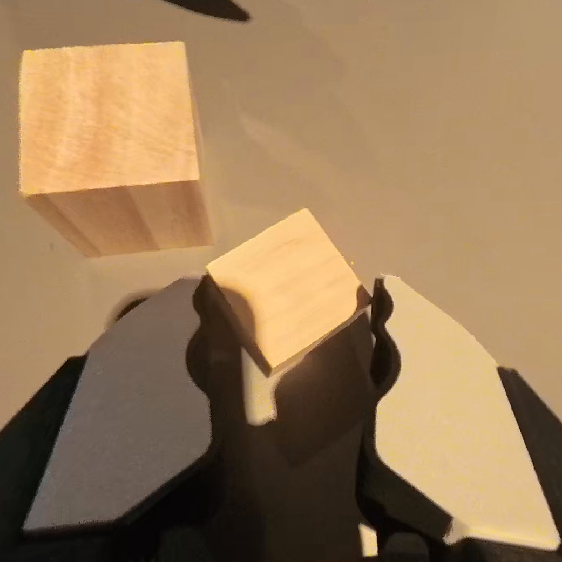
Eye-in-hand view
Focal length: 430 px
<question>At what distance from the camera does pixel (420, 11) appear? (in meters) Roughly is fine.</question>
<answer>0.22 m</answer>
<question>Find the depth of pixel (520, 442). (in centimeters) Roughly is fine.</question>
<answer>7 cm</answer>
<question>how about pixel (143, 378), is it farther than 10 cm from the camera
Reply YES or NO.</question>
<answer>NO</answer>
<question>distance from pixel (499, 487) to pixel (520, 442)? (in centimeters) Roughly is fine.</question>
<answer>1 cm</answer>
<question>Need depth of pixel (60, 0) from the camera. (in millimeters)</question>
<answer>212 mm</answer>
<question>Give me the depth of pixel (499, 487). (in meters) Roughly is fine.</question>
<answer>0.06 m</answer>
